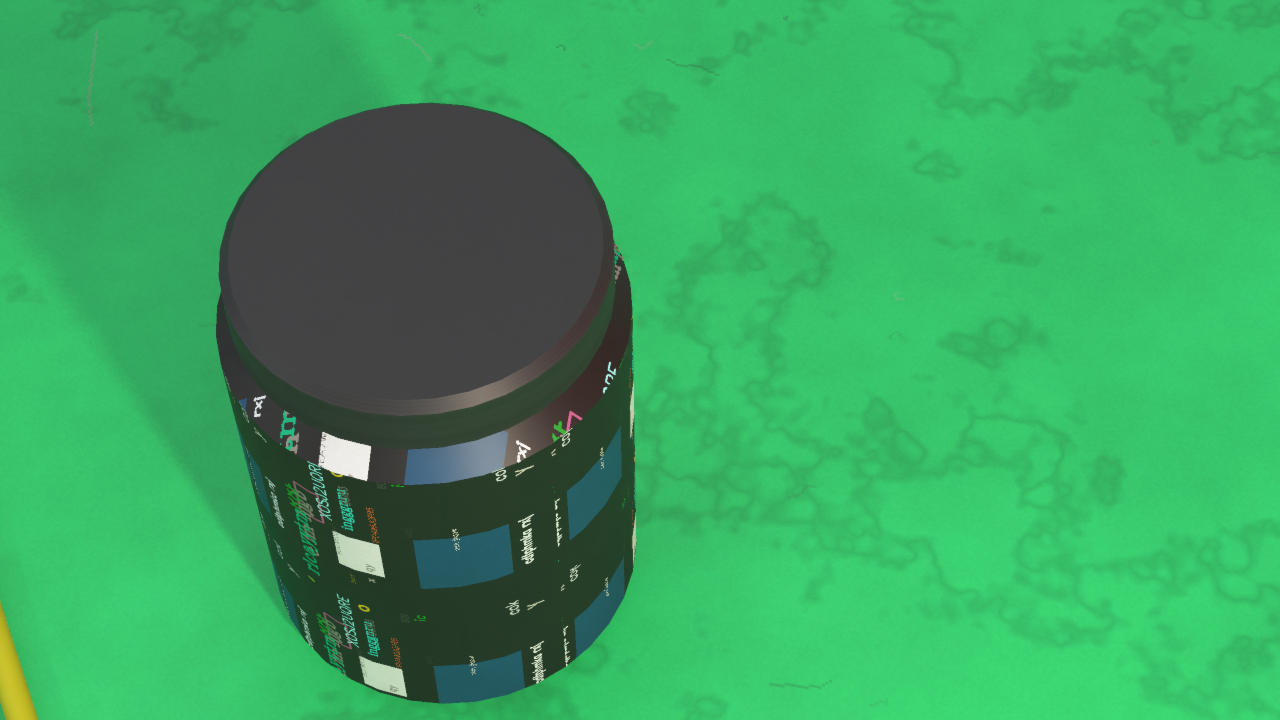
Prompt: From the camera, how far is the jar near (434, 397) (millimeters)? No need to be exact.
Response: around 431 mm

Prompt: The surface at (753, 577) and the surface at (131, 35): which is further from the camera?
Response: the surface at (131, 35)

Prompt: How far is it from the surface at (375, 612) over to the jar near (434, 397) (millimeters)? No need to be exact.
Response: around 73 mm

Prompt: how far the surface at (247, 538) from the surface at (579, 70)
Answer in millimeters. No need to be exact.
Response: around 159 mm

Prompt: The surface at (609, 453) — depth (millimeters)? No need to be exact.
Response: around 475 mm

Prompt: Length of the straight line joining the surface at (609, 453) and the surface at (547, 390) (millimeters)? No need to be exact.
Response: around 37 mm

